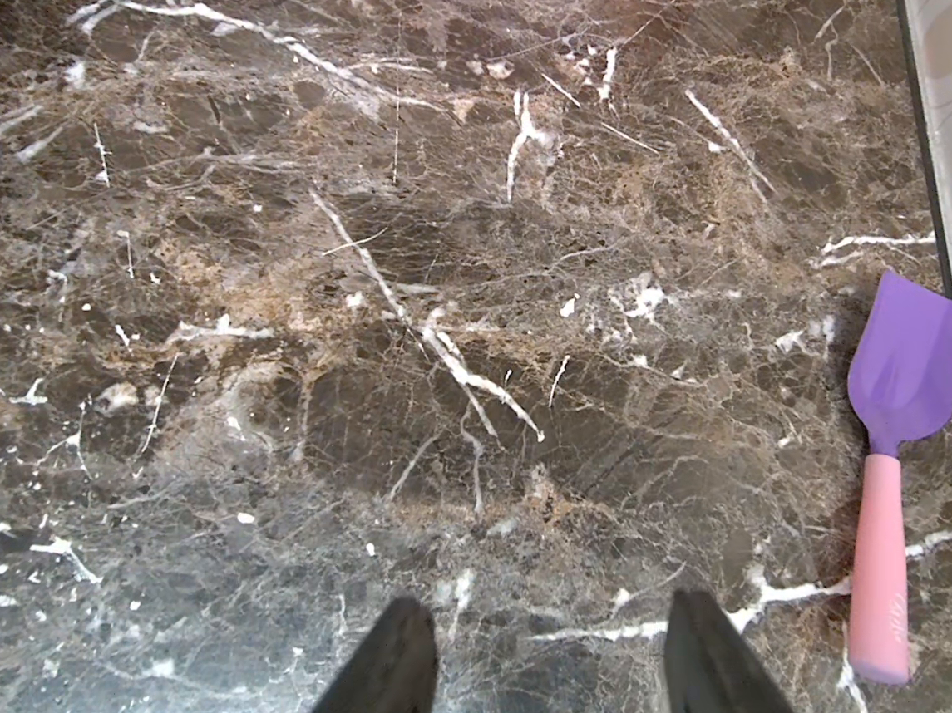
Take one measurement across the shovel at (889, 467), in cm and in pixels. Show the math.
True size ≈ 19.4 cm
Edge pixels: (852, 664), (924, 288)
Apparent size = √((924 − 852)² + (664 − 288)²) = 383 px
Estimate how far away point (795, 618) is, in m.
0.288
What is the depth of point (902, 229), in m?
0.373
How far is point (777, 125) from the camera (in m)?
0.377
